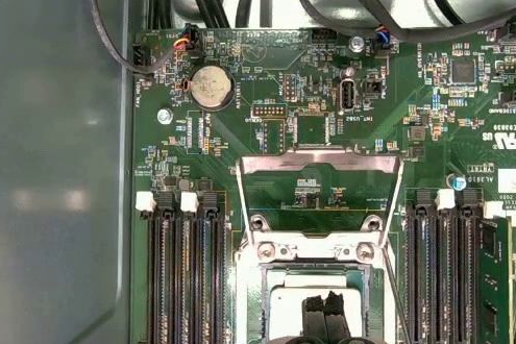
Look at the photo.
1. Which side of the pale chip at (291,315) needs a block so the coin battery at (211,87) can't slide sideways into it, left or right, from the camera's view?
Left
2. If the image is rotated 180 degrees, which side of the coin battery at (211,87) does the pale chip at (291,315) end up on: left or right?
Left
